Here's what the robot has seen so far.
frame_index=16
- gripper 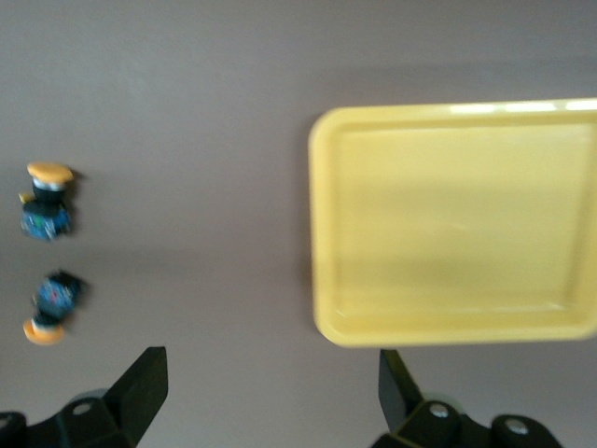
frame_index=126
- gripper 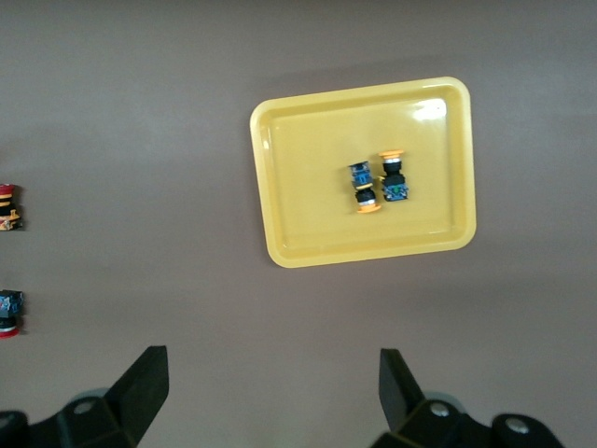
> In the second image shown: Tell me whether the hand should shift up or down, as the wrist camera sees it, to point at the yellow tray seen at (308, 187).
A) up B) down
A) up
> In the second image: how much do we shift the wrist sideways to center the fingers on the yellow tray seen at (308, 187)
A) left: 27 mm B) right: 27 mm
B) right: 27 mm
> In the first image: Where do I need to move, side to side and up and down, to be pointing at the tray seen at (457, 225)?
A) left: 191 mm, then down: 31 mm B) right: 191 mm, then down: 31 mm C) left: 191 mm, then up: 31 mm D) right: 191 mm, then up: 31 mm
D) right: 191 mm, then up: 31 mm
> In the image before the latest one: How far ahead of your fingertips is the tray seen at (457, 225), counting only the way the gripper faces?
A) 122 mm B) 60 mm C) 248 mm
C) 248 mm
